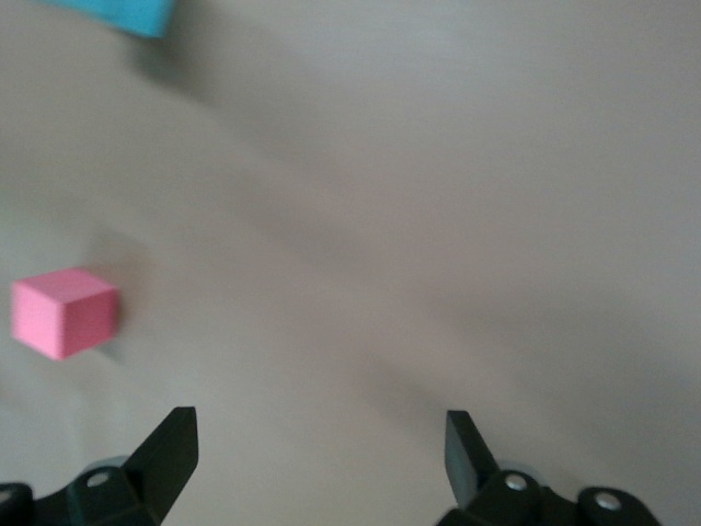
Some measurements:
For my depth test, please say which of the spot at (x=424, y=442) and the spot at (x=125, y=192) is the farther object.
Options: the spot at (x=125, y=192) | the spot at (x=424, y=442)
the spot at (x=125, y=192)
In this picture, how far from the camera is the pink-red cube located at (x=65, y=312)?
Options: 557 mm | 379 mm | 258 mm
379 mm
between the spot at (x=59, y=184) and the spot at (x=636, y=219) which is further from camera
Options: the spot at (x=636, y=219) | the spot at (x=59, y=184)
the spot at (x=59, y=184)
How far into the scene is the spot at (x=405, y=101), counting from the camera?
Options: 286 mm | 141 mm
286 mm
